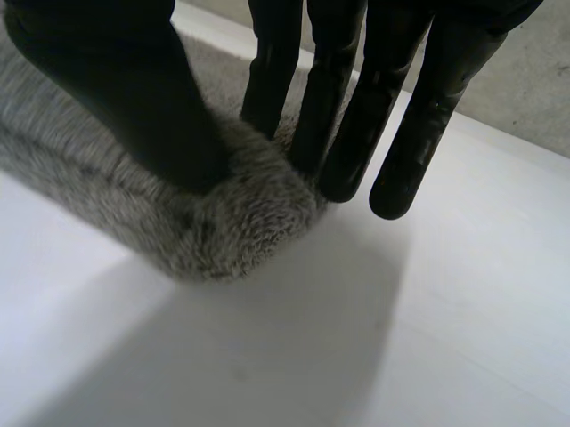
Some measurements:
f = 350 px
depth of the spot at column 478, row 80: 21.6 in
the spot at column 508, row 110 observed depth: 21.5 in
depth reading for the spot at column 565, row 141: 20.9 in
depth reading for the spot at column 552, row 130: 20.9 in
